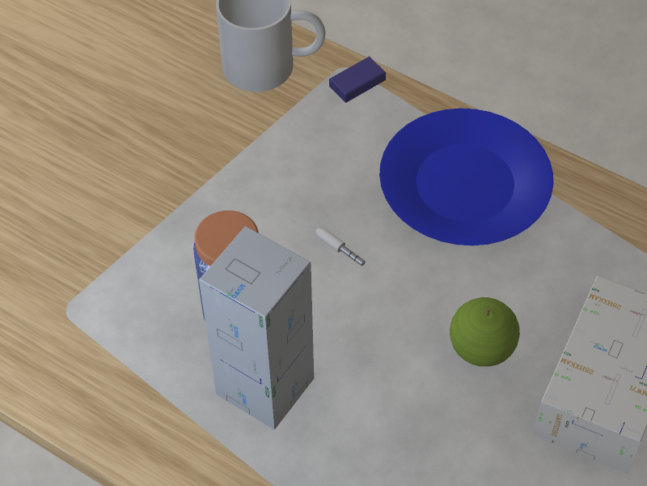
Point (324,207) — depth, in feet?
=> About 4.6 ft.
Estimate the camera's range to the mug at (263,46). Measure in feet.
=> About 4.7 ft.
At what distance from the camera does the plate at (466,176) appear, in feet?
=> About 4.7 ft.
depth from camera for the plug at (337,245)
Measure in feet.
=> About 4.5 ft.
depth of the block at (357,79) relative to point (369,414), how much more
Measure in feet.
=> About 0.7 ft.
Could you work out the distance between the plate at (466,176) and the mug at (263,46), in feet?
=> About 0.8 ft.
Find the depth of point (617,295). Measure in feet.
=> About 4.1 ft.
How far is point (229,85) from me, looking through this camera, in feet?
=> About 4.9 ft.
